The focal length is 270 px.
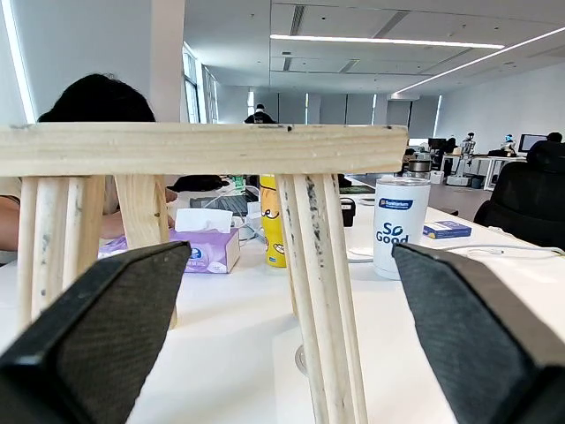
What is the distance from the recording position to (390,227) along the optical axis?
0.439 m

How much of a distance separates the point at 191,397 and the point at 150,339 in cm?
21.8

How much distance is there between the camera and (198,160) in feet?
0.390

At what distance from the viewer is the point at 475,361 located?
0.057 metres

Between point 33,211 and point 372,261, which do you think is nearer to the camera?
point 33,211

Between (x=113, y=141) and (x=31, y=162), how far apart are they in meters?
0.039

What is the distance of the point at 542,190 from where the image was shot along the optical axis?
128.8cm

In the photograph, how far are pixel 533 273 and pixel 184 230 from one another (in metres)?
0.646

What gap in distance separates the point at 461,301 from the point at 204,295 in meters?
0.404

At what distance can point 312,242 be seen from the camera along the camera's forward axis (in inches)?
4.91

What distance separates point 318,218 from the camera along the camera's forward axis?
12.3cm

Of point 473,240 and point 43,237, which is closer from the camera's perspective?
point 43,237

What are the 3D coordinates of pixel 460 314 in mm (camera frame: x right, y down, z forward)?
(39, 19, 61)

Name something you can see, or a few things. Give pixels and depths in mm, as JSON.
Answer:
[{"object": "tissue box", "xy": [208, 257], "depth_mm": 476}]

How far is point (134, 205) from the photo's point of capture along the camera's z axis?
9.04 inches

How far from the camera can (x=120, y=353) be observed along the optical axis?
6.2 cm

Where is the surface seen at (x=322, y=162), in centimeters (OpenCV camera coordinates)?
(1.6, -3.1, 12.1)

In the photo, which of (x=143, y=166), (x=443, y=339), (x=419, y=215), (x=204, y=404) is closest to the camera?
(x=443, y=339)
